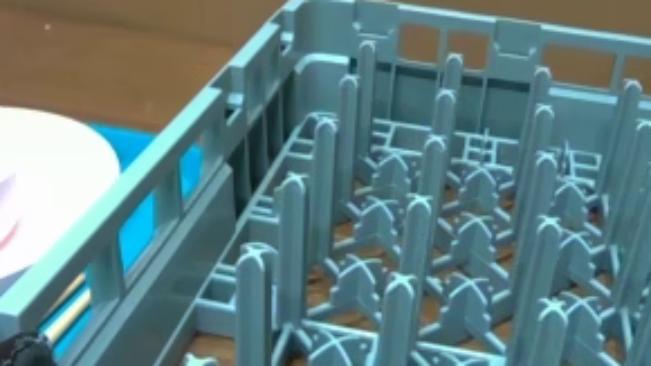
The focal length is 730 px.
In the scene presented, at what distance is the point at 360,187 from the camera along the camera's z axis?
45.6cm

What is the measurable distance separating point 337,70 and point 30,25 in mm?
336

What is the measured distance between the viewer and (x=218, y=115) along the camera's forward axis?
0.356 m

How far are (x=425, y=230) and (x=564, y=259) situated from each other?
3.22 inches

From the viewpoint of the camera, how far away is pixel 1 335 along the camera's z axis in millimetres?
220

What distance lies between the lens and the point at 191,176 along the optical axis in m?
0.368

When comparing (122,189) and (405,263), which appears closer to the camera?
(122,189)

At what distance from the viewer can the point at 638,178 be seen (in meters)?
0.373

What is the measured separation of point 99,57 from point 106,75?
0.038 metres

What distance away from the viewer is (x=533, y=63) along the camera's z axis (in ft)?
1.502

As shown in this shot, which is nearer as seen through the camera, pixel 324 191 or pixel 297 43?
pixel 324 191

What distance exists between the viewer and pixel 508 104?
47.7 cm

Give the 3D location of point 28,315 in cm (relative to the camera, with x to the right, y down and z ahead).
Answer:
(-8.5, 3.7, 22.5)

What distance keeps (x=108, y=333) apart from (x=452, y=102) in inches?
9.89

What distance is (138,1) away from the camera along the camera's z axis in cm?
66.4

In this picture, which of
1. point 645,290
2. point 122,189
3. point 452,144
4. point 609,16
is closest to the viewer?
point 122,189

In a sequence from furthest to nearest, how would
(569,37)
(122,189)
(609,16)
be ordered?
(609,16), (569,37), (122,189)

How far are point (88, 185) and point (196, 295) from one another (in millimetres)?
104

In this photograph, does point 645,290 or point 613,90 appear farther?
point 613,90

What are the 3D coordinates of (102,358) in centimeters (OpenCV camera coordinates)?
(-7.7, 6.0, 27.1)

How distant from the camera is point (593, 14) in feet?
1.770

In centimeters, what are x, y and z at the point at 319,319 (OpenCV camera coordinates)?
(-0.1, 6.2, 34.8)

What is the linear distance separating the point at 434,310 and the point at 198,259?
11.6cm
